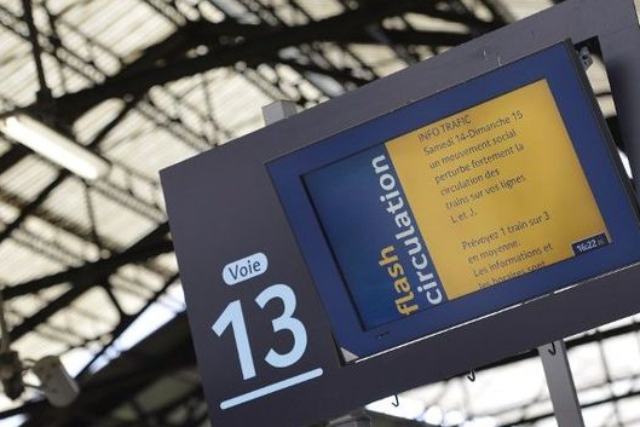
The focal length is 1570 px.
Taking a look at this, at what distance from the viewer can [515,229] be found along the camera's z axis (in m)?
6.07

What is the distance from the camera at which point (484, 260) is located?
6.10 metres

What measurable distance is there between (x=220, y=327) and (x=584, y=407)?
34.0 m

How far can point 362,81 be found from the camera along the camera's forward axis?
25.8 m

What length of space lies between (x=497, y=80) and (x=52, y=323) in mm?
26005

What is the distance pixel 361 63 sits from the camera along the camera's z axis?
87.0 ft

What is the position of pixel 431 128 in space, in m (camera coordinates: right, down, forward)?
(0.44, -0.34, 6.21)

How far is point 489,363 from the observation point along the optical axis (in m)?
6.19

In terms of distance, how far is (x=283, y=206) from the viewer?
648cm

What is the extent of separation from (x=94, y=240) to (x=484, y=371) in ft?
41.6

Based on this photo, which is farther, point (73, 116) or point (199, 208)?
point (73, 116)

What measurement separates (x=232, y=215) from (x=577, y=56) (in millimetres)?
1709

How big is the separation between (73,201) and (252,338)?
2209 centimetres

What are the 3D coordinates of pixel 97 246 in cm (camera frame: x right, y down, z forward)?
(-411, 60, 2887)

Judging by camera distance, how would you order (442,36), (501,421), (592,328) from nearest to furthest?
1. (592,328)
2. (442,36)
3. (501,421)

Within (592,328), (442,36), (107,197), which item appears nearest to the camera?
(592,328)

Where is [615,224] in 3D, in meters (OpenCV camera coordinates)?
(1.12, 0.04, 5.96)

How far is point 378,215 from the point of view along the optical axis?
20.5ft

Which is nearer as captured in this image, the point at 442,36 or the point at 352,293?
the point at 352,293

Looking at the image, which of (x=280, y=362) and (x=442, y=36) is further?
(x=442, y=36)

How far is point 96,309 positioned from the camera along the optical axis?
32072 mm

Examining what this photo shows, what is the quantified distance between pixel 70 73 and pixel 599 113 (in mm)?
19936

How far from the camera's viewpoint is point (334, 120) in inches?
257
